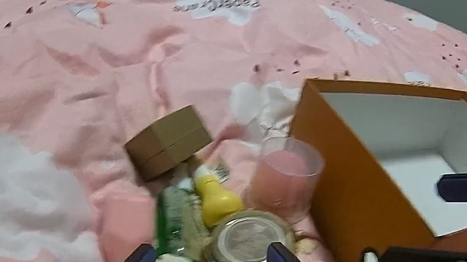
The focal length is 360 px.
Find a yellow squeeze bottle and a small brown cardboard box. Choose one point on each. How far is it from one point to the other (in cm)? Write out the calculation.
Yellow squeeze bottle: at (217, 199), depth ~ 31.0 cm
Small brown cardboard box: at (169, 144), depth ~ 31.3 cm
Difference across the image ~ 6.4 cm
Depth difference = 31.3 - 31.0 = 0.3 cm
Straight-line distance = sqrt(difference across the image**2 + depth difference**2) = sqrt(6.4**2 + 0.3**2) = 6.4 cm
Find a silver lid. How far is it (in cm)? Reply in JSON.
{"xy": [248, 246], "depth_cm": 27.1}
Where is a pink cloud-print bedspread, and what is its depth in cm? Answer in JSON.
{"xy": [28, 72], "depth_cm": 29.6}
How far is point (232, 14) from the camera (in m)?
0.648
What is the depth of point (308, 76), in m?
0.502
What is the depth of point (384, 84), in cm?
38.3
